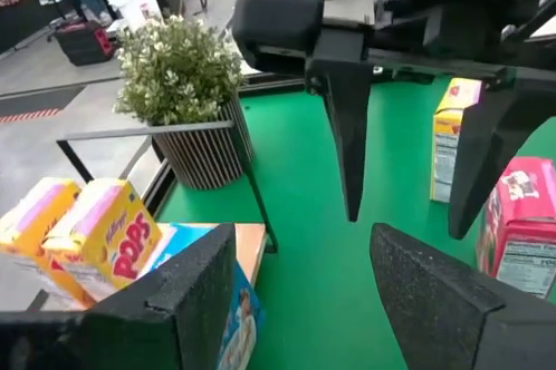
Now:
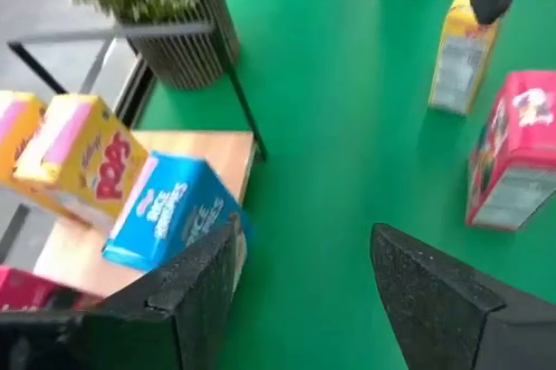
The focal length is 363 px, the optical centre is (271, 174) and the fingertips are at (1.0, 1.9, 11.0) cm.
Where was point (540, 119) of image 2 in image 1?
[529, 195]
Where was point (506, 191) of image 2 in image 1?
[513, 268]
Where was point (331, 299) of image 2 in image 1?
out of view
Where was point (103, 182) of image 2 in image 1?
[121, 258]
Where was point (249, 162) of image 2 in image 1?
[260, 250]
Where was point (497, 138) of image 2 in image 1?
[495, 217]
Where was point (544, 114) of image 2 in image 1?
[531, 191]
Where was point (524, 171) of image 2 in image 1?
[524, 244]
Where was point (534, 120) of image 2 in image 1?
[523, 195]
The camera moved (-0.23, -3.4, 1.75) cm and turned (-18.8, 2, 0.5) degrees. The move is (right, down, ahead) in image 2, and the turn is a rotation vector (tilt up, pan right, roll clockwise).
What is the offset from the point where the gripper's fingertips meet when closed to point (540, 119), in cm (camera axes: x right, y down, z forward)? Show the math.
In image 1: (529, 195)
Lens distortion: small
With the camera's turn undone = (529, 195) rotated by (18.8, -2, -0.5) degrees = (519, 72)
Parallax in y = 72 - 119 = -47 px
Pixels from centre = 72 - 174 = -102 px
Depth = (focal length * move down - pixels from centre * move ahead) / parallax = (363 * (-3.4) - (-102) * 1.75) / (-47) = (-1234.2 - (-178.5)) / (-47) = -1055.7 / (-47) = 22.5 cm
Right of the camera: about 17.0 cm
Down from the camera: about -3.4 cm
Offset = (right, down, depth) - fingertips = (17.0, -3.4, 22.5) - (1.0, 1.9, 11.0) = (16.0, -5.3, 11.5) cm
Would closing now pinch that exact spot? no
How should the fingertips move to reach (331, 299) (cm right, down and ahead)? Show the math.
In image 1: out of view, so can't triangulate
Depth: about 32.3 cm
Right of the camera = (x - centre x) * depth / focal length = (331 - 271) * 32.3 / 363 = 5.3 cm
Down from the camera = (y - centre y) * depth / focal length = (299 - 174) * 32.3 / 363 = 11.1 cm
Offset = (right, down, depth) - fingertips = (5.3, 11.1, 32.3) - (1.0, 1.9, 11.0) = (4.3, 9.2, 21.3) cm
Would closing now pinch that exact spot? no
